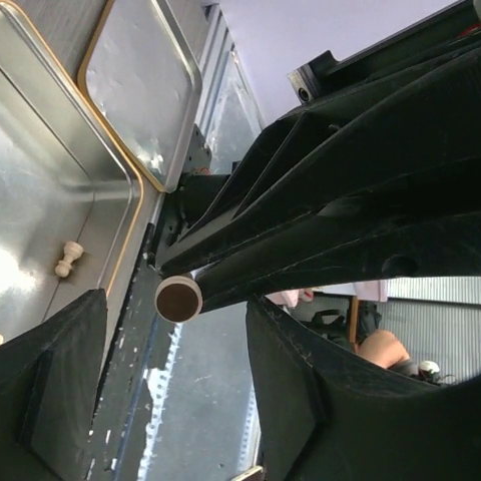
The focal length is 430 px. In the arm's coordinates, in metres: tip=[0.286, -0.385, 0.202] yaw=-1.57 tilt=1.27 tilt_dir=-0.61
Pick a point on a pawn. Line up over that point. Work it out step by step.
Pawn: pixel (73, 250)
Spot straight below the gripper: (171, 294)
Gap right in the image ≈ 0.134 m (measured parallel to the ground, though from here the point appears left of the landing spot)
Gap up in the image ≈ 0.017 m
Image right, in the arm's axes = (cos(yaw), sin(yaw)) = (cos(-1.57), sin(-1.57)) = (0.001, -1.000)
Image up, in the arm's axes = (-sin(yaw), cos(yaw)) = (1.000, 0.001)
Move = gap right × image right + gap up × image up = 0.134 × (0.001, -1.000) + 0.017 × (1.000, 0.001) = (0.017, -0.134) m
New position = tip + move = (0.286, -0.385) + (0.017, -0.134) = (0.303, -0.519) m
Length of the move = √(0.017² + (-0.134)²) = 0.135 m
Lined up already (within 0.02 m)? 0.135 ≥ 0.02, so no
